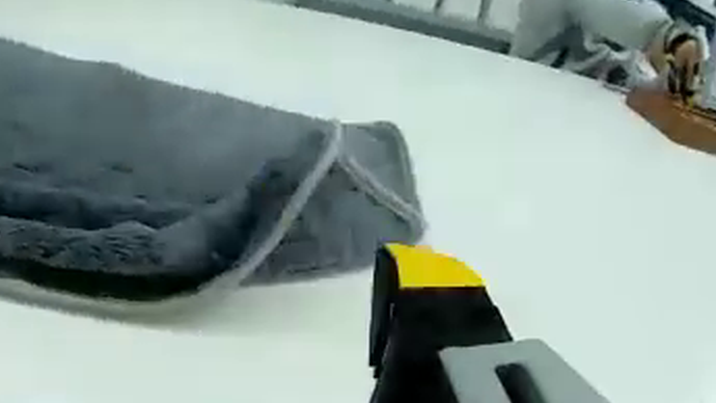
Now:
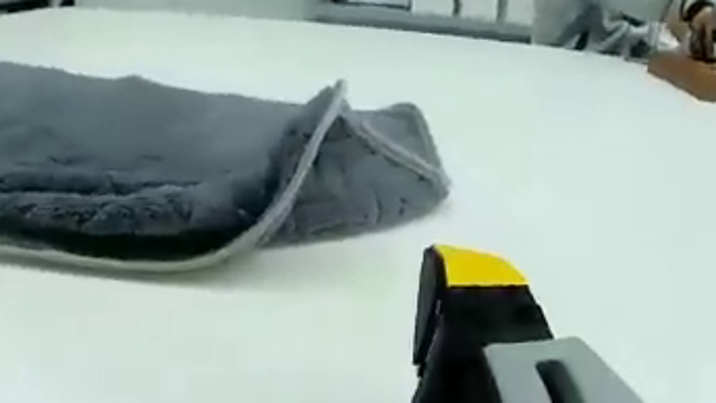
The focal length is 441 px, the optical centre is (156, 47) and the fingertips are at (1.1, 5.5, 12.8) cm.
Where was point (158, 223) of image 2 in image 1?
[128, 265]
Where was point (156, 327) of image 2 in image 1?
[123, 373]
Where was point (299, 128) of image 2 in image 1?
[285, 171]
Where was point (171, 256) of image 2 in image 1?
[140, 296]
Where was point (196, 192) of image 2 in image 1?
[168, 234]
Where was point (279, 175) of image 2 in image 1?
[257, 214]
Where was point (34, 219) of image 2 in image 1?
out of view
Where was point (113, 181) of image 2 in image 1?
[81, 205]
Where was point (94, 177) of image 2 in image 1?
[62, 198]
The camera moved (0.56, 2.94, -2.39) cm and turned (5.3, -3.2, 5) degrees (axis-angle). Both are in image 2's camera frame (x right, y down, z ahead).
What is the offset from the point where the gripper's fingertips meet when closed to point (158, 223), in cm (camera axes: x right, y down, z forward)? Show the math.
Same point in image 1: (128, 265)
Lens distortion: too large to triangulate
Depth by eye ≈ 18.3 cm
Right of the camera ≈ 0.1 cm
Down from the camera ≈ 7.7 cm
From the fingertips = (right, down, depth) - fingertips = (0.1, 7.7, 18.3) - (1.1, 5.5, 12.8) = (-1.0, 2.2, 5.5) cm
Is that point where the fingertips would close? no
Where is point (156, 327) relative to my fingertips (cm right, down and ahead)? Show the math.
Same point in image 1: (123, 373)
Lens distortion: too large to triangulate
Depth by eye ≈ 15.0 cm
Right of the camera ≈ 0.0 cm
Down from the camera ≈ 11.1 cm
From the fingertips = (right, down, depth) - fingertips = (0.0, 11.1, 15.0) - (1.1, 5.5, 12.8) = (-1.1, 5.6, 2.2) cm
Is that point where the fingertips would close? no
